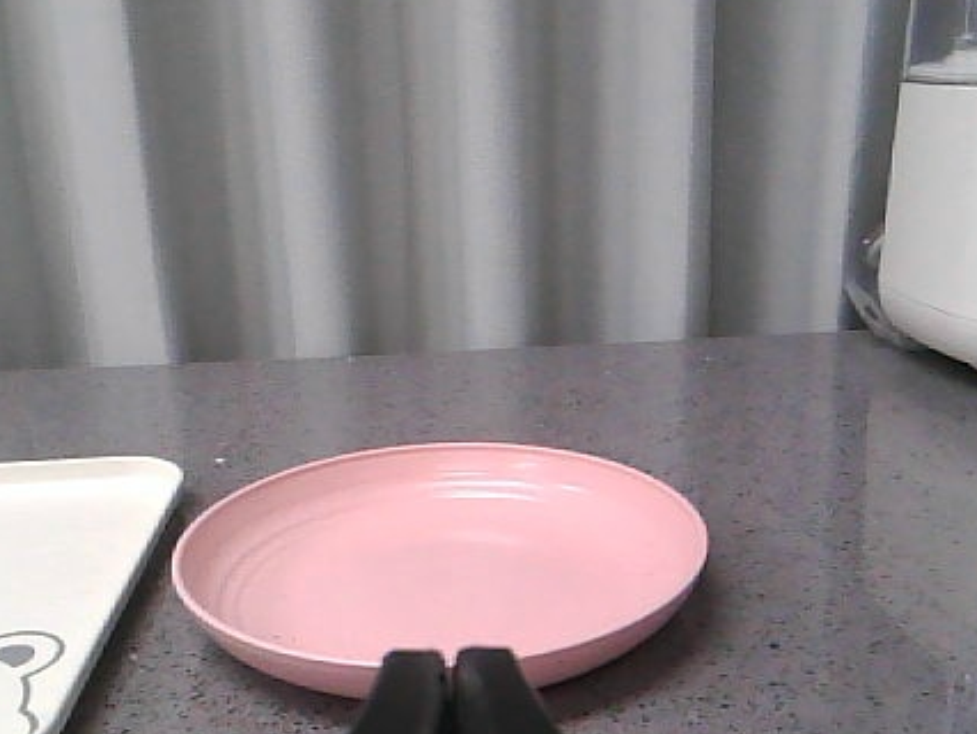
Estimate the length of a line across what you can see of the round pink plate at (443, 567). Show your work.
True size ~ 18.5 cm
Edge pixels: (175, 584), (704, 551)
Size in the image = sqrt((704 - 175)**2 + (584 - 551)**2) = 530 px
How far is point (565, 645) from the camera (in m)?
0.339
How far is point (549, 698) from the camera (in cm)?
36.2
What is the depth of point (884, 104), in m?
0.759
